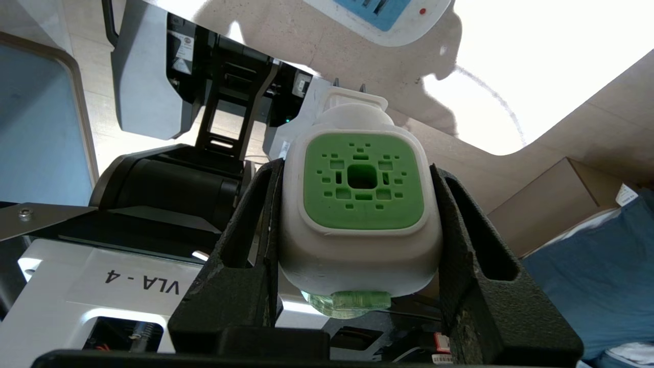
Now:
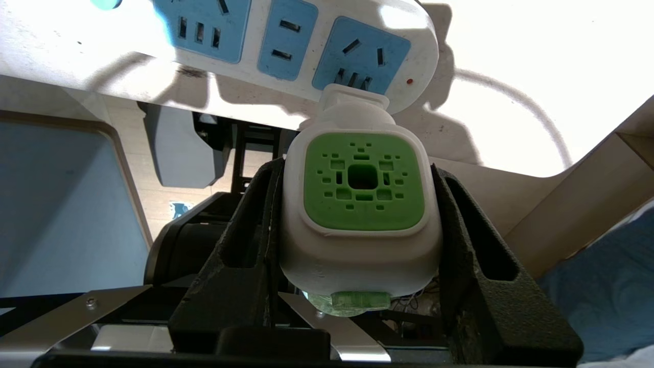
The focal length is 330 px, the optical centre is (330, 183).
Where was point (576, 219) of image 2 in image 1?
[518, 232]
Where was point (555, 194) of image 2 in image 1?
[505, 207]
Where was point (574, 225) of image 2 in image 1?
[516, 238]
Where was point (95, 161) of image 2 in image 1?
[49, 91]
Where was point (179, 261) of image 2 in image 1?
[130, 192]
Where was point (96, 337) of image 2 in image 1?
[26, 249]
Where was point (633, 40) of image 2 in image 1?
[598, 25]
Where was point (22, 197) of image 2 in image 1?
out of view
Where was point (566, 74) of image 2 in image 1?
[538, 48]
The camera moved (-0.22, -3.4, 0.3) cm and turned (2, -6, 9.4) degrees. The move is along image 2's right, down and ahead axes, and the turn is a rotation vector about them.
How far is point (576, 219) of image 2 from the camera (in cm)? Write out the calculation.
Same point in image 1: (518, 232)
Lens distortion: small
Without the rotation = (518, 232) rotated by (-2, 6, -9.4) degrees = (575, 211)
Parallax in y = 211 - 219 = -8 px, too small to triangulate
Depth ~ 132.6 cm
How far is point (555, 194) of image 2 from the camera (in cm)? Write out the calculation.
Same point in image 1: (505, 207)
Lens distortion: small
Without the rotation = (505, 207) rotated by (-2, 6, -9.4) degrees = (555, 187)
Parallax in y = 187 - 194 = -7 px, too small to triangulate
Depth ~ 144.2 cm
